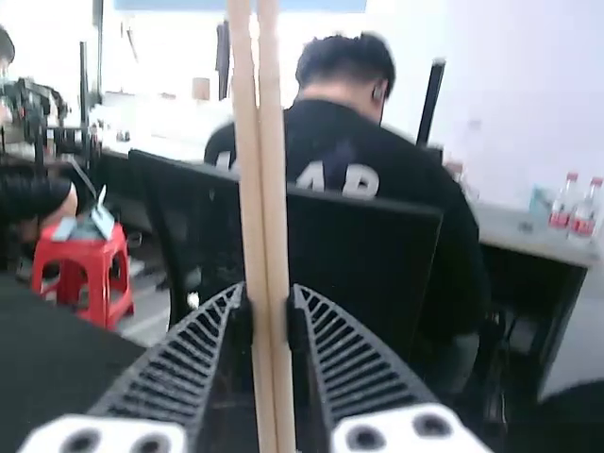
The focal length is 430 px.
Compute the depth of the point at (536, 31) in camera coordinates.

Roughly 136.3cm.

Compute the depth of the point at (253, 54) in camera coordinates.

Roughly 11.2cm.

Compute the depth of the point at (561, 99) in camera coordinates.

Roughly 136.1cm.

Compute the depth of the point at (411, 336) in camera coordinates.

Roughly 55.2cm.

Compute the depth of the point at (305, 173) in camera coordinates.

Roughly 61.3cm.

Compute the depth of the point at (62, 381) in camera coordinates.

Roughly 43.4cm.

